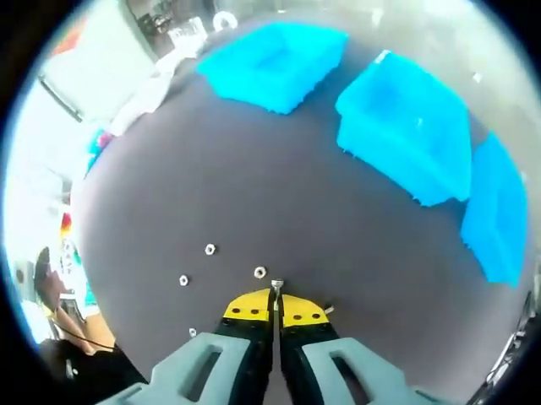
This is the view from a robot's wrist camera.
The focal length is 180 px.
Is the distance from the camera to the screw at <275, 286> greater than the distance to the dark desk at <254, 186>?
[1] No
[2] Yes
[1]
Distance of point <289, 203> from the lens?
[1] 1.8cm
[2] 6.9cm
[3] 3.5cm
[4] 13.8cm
[4]
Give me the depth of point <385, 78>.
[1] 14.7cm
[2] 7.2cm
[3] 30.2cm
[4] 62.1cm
[1]
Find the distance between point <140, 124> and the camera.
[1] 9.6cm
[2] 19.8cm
[2]
